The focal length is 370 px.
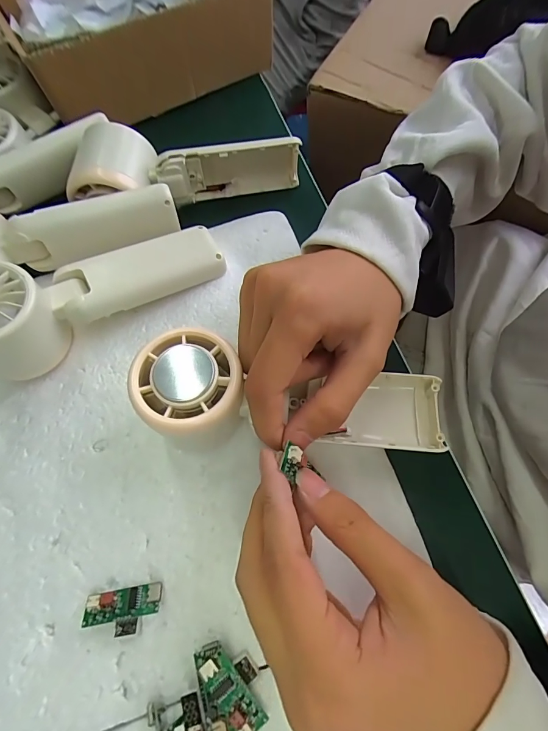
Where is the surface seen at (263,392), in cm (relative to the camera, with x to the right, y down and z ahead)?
(-0.5, 1.2, 17.4)

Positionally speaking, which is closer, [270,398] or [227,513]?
[270,398]

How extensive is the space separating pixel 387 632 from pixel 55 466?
0.20 metres

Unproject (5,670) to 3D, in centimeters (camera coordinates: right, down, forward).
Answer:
(-13.6, 15.4, 20.1)

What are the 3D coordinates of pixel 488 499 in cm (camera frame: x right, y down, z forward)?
(18.2, 11.3, 31.8)

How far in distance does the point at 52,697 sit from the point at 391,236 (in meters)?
0.30

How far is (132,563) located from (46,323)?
0.15 metres

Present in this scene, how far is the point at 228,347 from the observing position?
0.645 ft

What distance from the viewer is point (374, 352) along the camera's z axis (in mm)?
187

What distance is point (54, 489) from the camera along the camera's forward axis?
0.746 ft

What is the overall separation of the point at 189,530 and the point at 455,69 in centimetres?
34.4

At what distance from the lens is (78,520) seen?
0.727ft

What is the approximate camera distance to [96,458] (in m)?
0.23

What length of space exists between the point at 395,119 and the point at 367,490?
13.78 inches

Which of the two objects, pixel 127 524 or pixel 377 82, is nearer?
pixel 127 524

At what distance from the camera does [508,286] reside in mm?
336

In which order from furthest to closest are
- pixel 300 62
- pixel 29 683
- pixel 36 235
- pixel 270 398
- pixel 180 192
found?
pixel 300 62, pixel 180 192, pixel 36 235, pixel 29 683, pixel 270 398

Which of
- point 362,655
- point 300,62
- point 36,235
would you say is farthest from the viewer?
point 300,62

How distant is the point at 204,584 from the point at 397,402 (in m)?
0.15

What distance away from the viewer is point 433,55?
1.261 ft

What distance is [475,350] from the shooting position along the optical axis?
32.5 centimetres

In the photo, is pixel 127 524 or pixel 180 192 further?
pixel 180 192

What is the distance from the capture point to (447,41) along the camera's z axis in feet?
1.25
